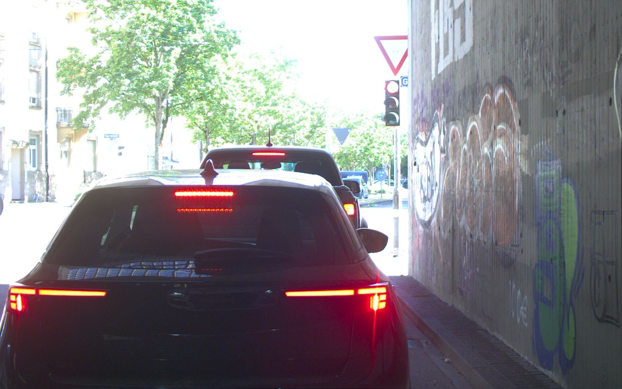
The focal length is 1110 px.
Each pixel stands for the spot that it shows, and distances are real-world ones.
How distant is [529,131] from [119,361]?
5.04m

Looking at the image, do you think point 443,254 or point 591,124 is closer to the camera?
point 591,124

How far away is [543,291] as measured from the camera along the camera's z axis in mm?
8180

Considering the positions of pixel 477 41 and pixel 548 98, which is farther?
pixel 477 41

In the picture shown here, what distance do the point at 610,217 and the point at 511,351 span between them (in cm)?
286

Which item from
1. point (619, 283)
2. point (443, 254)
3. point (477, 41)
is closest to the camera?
point (619, 283)

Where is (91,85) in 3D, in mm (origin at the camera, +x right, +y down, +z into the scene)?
(-10817, -5192, 55337)

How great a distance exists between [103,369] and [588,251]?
3.68 meters

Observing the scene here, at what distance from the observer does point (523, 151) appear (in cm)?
894

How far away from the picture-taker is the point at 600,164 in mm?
6682

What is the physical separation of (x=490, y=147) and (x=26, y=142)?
49227 mm

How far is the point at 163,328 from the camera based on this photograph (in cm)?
431

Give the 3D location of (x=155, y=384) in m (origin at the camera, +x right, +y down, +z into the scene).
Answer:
(-0.59, 0.74, 4.29)

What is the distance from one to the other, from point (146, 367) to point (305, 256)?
799 millimetres

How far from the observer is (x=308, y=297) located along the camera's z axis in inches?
172

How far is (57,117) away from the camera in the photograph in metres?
60.7

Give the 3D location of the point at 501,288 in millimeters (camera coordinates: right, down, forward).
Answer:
(1703, 856, 9806)

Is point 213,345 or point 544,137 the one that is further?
point 544,137

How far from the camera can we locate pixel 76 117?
202 feet

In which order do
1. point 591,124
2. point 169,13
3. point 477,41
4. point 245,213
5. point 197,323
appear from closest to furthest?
point 197,323, point 245,213, point 591,124, point 477,41, point 169,13

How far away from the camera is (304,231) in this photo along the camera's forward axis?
4708 millimetres

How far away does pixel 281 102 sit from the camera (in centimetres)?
7740

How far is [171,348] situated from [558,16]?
4485mm
